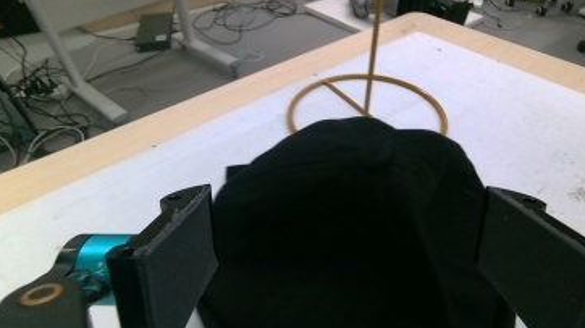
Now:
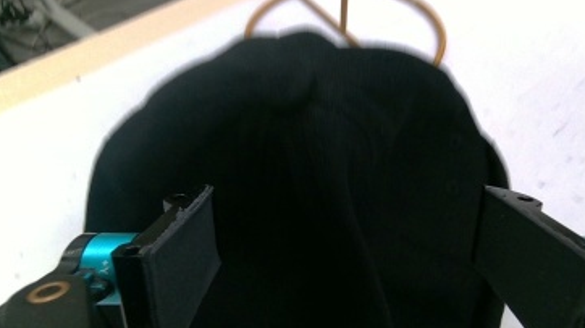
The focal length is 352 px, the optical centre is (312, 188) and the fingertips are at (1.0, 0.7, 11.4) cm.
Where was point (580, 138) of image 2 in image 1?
[558, 196]
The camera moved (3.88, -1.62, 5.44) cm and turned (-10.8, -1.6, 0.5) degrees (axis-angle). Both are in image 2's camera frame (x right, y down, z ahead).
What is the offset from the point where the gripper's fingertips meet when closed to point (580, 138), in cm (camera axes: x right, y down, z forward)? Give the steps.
Same point in image 1: (558, 196)
Lens distortion: small, but the shift is too small to rely on once the turn is undone
Depth by eye ≈ 21.8 cm
Right of the camera ≈ 16.8 cm
Down from the camera ≈ -3.2 cm
From the fingertips = (right, down, depth) - fingertips = (16.8, -3.2, 21.8) - (1.0, 0.7, 11.4) = (15.8, -3.9, 10.4) cm
If I closed now, would that point be between the fingertips? no
